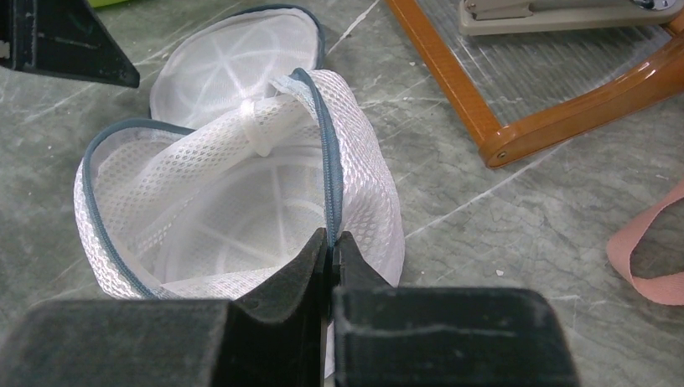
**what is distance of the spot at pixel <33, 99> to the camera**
352 millimetres

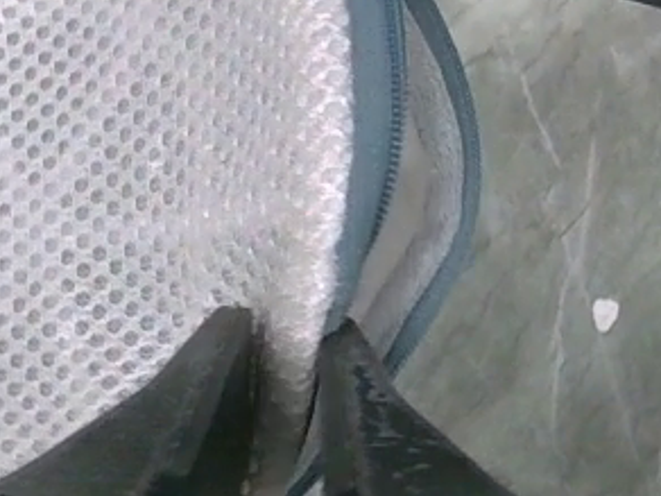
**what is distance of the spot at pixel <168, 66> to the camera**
159 millimetres

